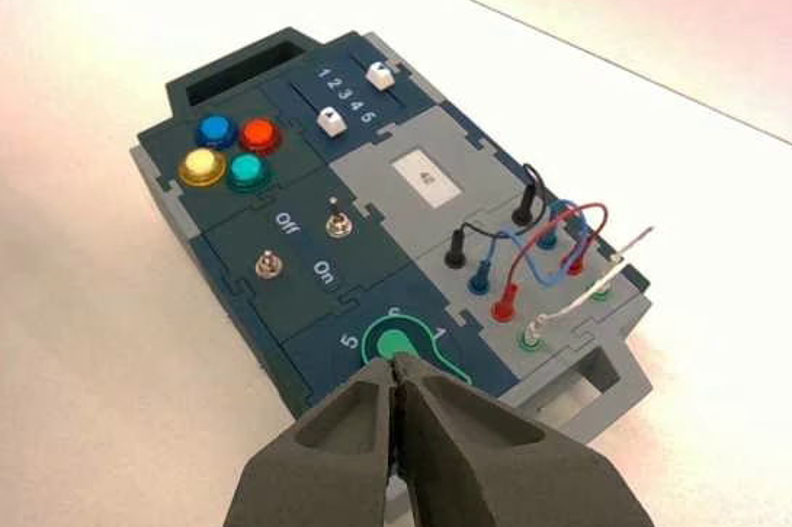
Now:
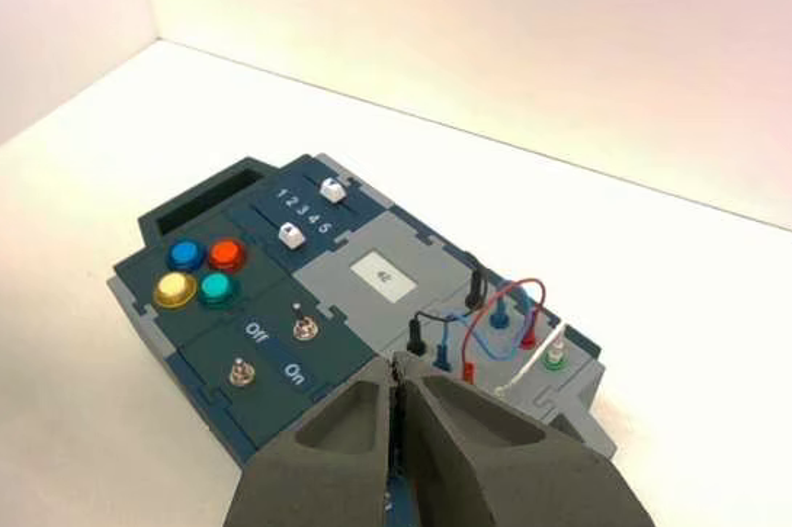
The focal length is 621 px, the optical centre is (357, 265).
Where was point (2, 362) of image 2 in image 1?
[15, 223]
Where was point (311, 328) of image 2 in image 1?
[345, 226]
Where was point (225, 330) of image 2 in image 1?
[254, 217]
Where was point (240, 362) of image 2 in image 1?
[268, 253]
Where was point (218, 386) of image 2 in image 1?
[243, 276]
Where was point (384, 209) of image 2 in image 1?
[434, 104]
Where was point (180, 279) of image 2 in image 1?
[209, 156]
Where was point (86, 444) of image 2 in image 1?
[100, 318]
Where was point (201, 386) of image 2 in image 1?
[225, 274]
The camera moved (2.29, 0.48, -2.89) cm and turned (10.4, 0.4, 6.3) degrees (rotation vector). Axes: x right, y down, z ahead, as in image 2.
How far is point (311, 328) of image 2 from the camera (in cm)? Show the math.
Same point in image 1: (345, 226)
Lens distortion: small
Corrected for the turn = (345, 226) rotated by (-10.4, -0.4, -6.3) degrees = (343, 341)
Parallax in x = 343 - 311 = 32 px
Pixels from centre = 343 - 357 = -14 px
Depth = (focal length × move right - pixels from centre × move ahead) / parallax = (621 × 2.29 - (-14) × (-2.89)) / 32 = (1422.09 - 40.46) / 32 = 1381.63 / 32 = 43.2 cm
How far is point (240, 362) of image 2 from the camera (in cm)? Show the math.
Same point in image 1: (268, 253)
Lens distortion: small
Corrected for the turn = (268, 253) rotated by (-10.4, -0.4, -6.3) degrees = (268, 377)
Parallax in x = 268 - 240 = 28 px
Pixels from centre = 268 - 357 = -89 px
Depth = (focal length × move right - pixels from centre × move ahead) / parallax = (621 × 2.29 - (-89) × (-2.89)) / 28 = (1422.09 - 257.21) / 28 = 1164.88 / 28 = 41.6 cm
